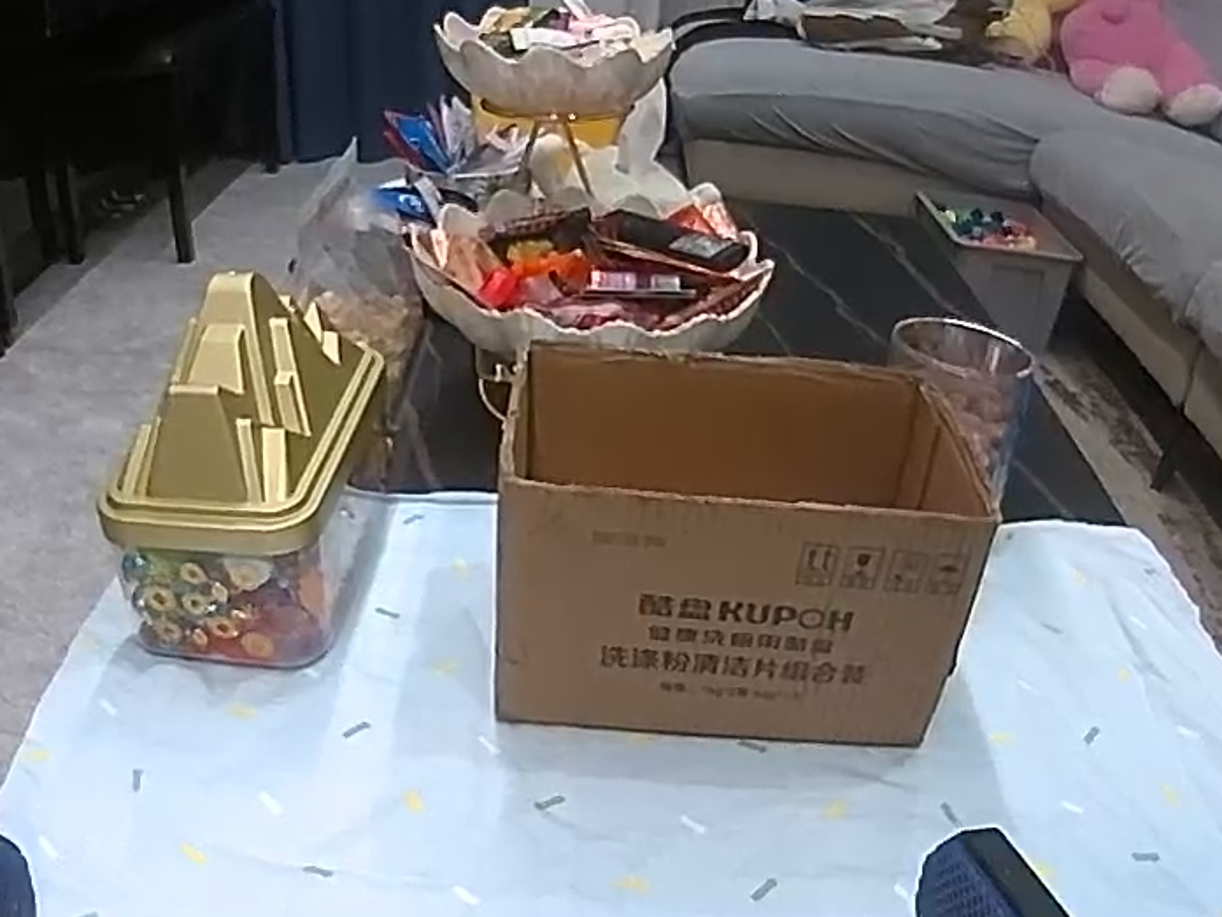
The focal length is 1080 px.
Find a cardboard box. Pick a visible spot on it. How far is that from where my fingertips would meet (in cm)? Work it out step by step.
Where the fingertips would meet: pixel (474, 812), depth ≈ 13.1 cm
Cardboard box: pixel (726, 546), depth ≈ 47.6 cm
Ahead = object depth - fingertip depth = 47.6 - 13.1 = 34.5 cm
Right of the fingertips ≈ 11.3 cm
Down from the fingertips ≈ -2.8 cm
Straight-line distance = √(ahead² + right² + down²) = √(34.5² + 11.3² + (-2.8)²) = 36.4 cm
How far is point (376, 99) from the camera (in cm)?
272.9
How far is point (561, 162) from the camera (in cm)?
113.0
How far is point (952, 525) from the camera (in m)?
0.453
